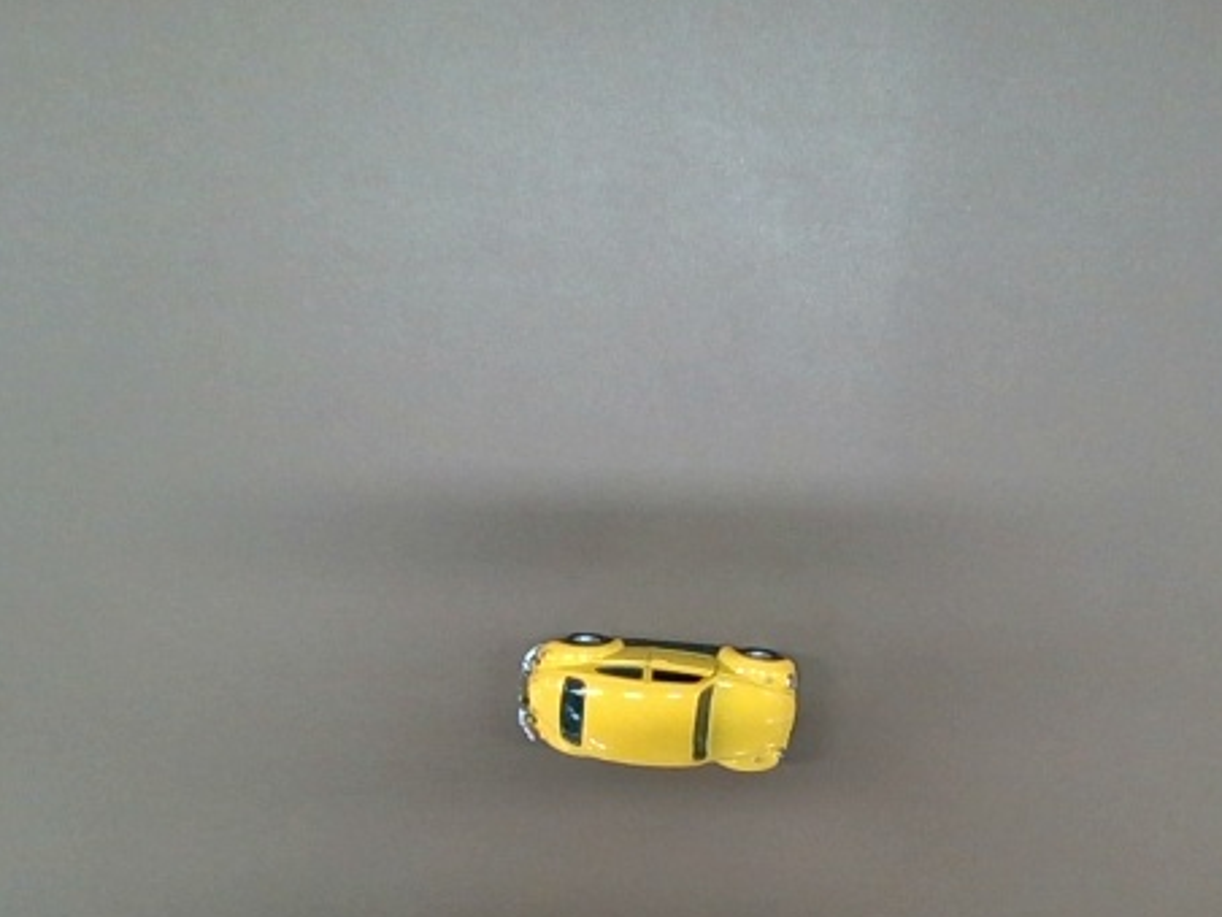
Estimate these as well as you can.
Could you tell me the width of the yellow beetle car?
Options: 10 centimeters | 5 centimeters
5 centimeters
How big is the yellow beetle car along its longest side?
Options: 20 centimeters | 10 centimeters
10 centimeters
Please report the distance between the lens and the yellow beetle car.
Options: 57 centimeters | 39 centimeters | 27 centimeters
39 centimeters
